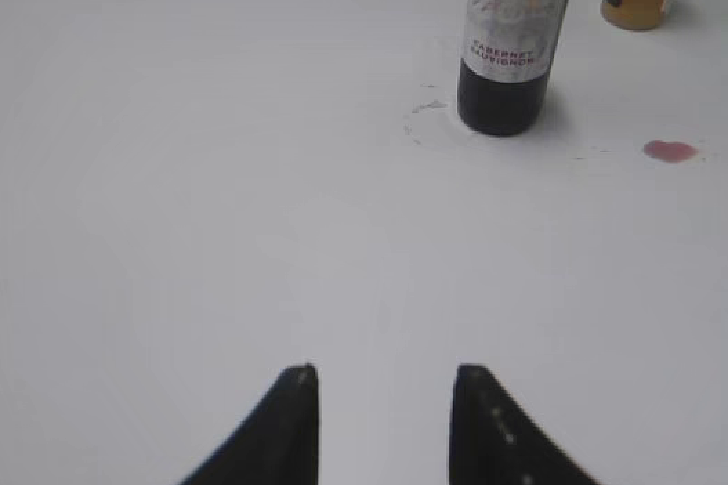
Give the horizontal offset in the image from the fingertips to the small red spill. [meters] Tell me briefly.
Estimate: 0.190 m to the right.
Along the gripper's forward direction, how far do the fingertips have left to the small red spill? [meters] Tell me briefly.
Roughly 0.337 m ahead of the tips.
